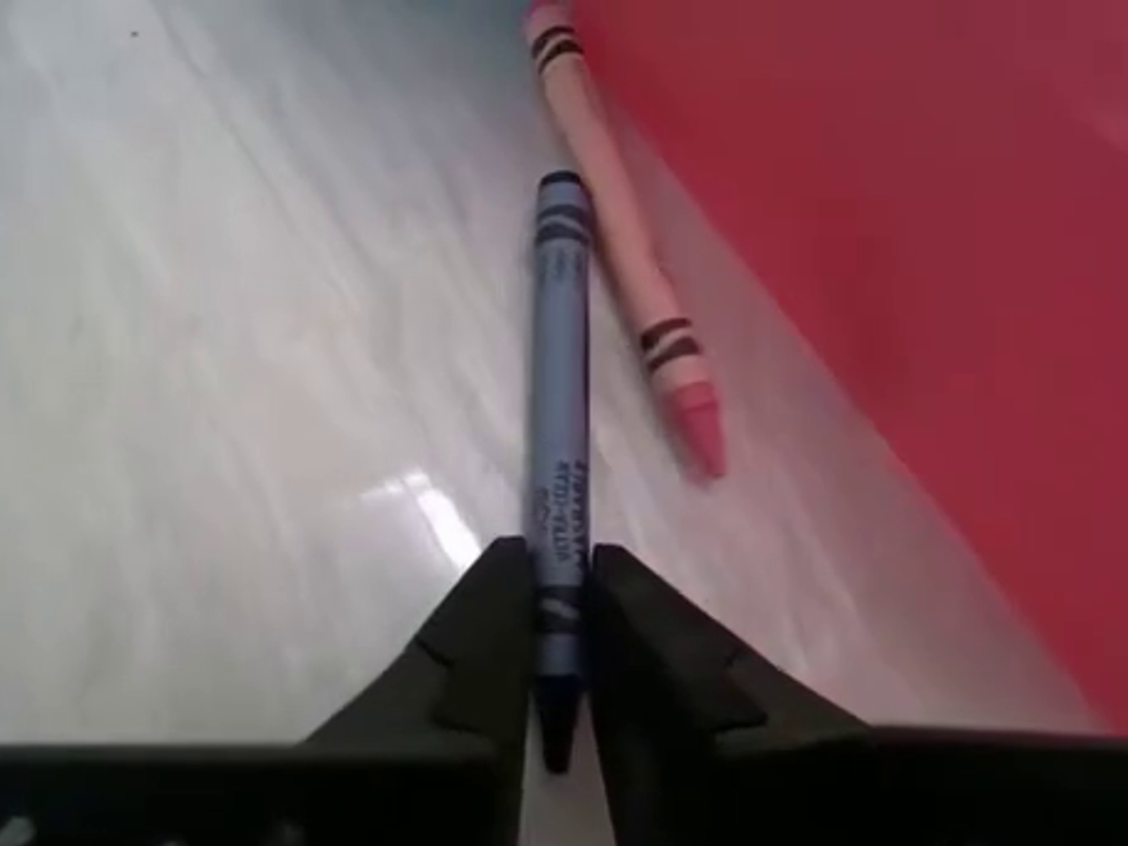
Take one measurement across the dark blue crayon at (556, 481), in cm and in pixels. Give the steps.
Actual span ≈ 8.3 cm
Edge pixels: (554, 770), (559, 171)
Span in pixels = √((559 - 554)² + (770 - 171)²) = 599 px
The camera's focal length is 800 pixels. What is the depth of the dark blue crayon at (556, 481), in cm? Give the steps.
Depth = focal length × actual span / span in pixels = 800 × 8.3 / 599 = 11.1 cm
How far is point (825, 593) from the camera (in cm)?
11.3
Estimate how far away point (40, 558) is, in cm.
10.4
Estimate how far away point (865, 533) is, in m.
0.116
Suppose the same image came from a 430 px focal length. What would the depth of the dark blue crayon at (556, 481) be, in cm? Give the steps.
Depth = focal length × actual span / span in pixels = 430 × 8.3 / 599 = 6.0 cm
